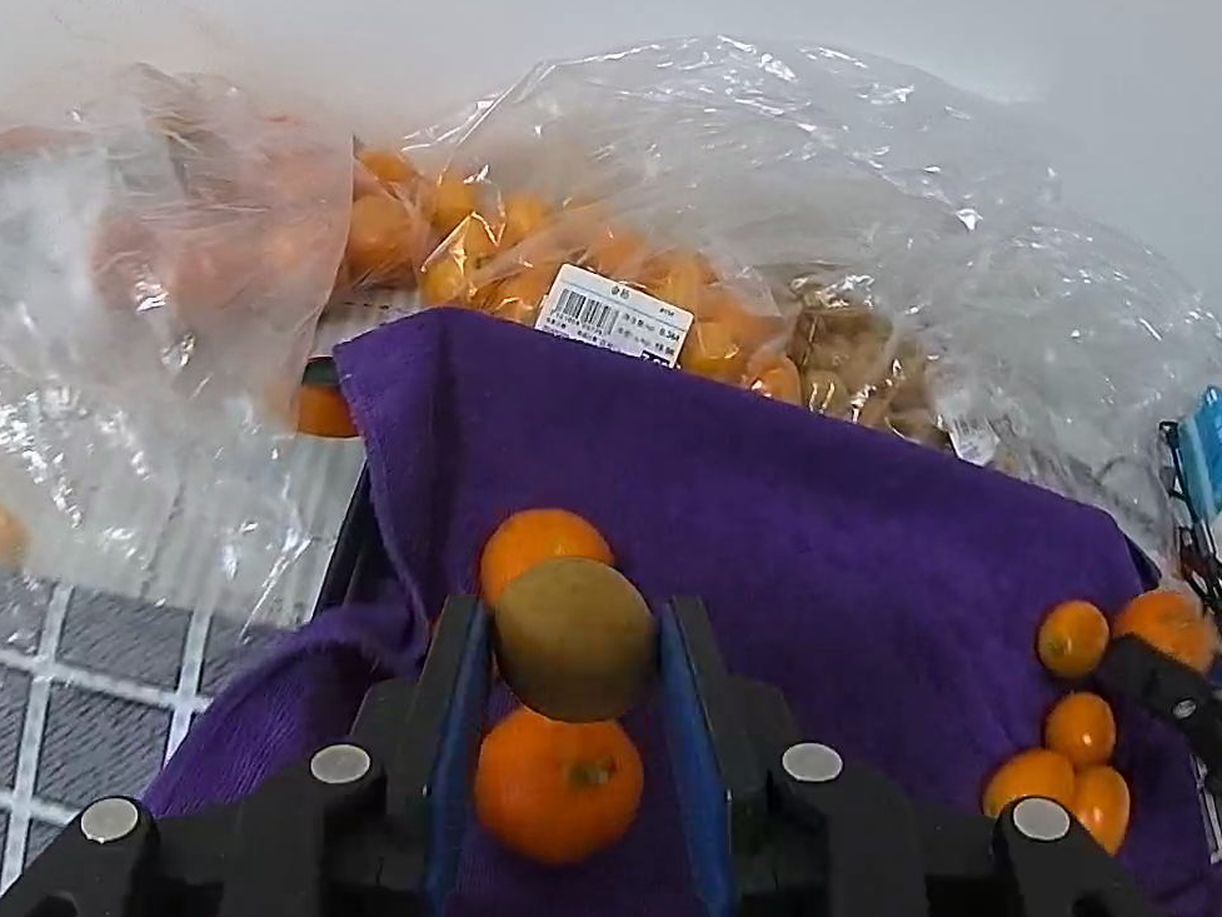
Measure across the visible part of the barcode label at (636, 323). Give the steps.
Actual size: about 5.8 cm
Edges: (547, 294), (686, 340)
Apparent size = sqrt((686 - 547)^2 + (340 - 294)^2) = 146 px
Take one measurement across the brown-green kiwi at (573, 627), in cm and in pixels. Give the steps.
Actual size: about 2.6 cm
Edges: (559, 556), (593, 719)
Apparent size = sqrt((593 - 559)^2 + (719 - 556)^2) = 167 px
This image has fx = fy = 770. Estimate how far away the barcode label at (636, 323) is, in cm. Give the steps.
Distance from the camera = focal length * actual size / apparent size = 770 * 5.8 / 146 = 30.6 cm
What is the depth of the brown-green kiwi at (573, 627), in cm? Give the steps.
Distance from the camera = focal length * actual size / apparent size = 770 * 2.6 / 167 = 12.0 cm
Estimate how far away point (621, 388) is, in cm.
27.1
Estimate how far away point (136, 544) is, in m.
0.195
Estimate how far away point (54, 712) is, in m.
0.160
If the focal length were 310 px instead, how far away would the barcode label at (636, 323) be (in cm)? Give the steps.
Distance from the camera = focal length * actual size / apparent size = 310 * 5.8 / 146 = 12.3 cm
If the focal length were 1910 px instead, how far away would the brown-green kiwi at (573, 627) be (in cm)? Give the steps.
Distance from the camera = focal length * actual size / apparent size = 1910 * 2.6 / 167 = 29.7 cm
